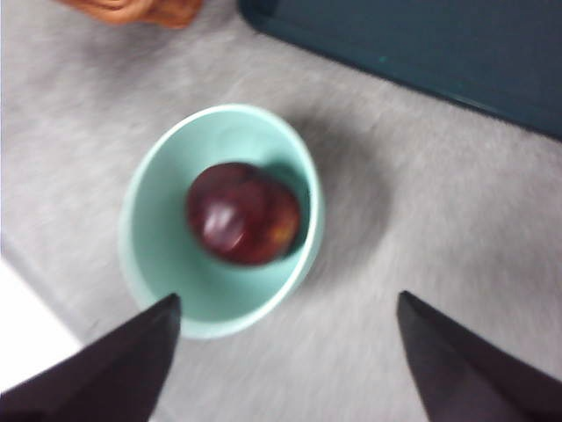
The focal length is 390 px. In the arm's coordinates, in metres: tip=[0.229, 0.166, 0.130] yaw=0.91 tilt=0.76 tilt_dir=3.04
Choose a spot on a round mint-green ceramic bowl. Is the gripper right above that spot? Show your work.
Round mint-green ceramic bowl: pixel (225, 296)
Spot straight below the gripper: (376, 309)
Error right in the picture ≈ -0.080 m
Error up in the picture ≈ 0.006 m
Picture right, in the arm's axes = (cos(yaw), sin(yaw)) = (cos(0.91), sin(0.91)) = (0.614, 0.790)
Picture up, in the arm's axes = (-sin(yaw), cos(yaw)) = (-0.790, 0.614)
Move = error right × picture right + error up × picture up = -0.080 × (0.614, 0.790) + 0.006 × (-0.790, 0.614) = (-0.054, -0.060) m
Goal = tip + move = (0.229, 0.166) + (-0.054, -0.060) = (0.175, 0.106) m
Length of the move = √((-0.054)² + (-0.060)²) = 0.081 m
Lined up (within 0.02 m)? 0.081 ≥ 0.02, so no
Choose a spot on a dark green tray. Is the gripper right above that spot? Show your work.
Dark green tray: pixel (483, 54)
Spot straight below the gripper: (376, 309)
Error right in the picture ≈ 0.067 m
Error up in the picture ≈ 0.134 m
Picture right, in the arm's axes = (cos(yaw), sin(yaw)) = (cos(0.91), sin(0.91)) = (0.614, 0.790)
Picture up, in the arm's axes = (-sin(yaw), cos(yaw)) = (-0.790, 0.614)
Move = error right × picture right + error up × picture up = 0.067 × (0.614, 0.790) + 0.134 × (-0.790, 0.614) = (-0.065, 0.135) m
Goal = tip + move = (0.229, 0.166) + (-0.065, 0.135) = (0.164, 0.301) m
Length of the move = √((-0.065)² + 0.135²) = 0.150 m
Lined up (within 0.02 m)? 0.150 ≥ 0.02, so no
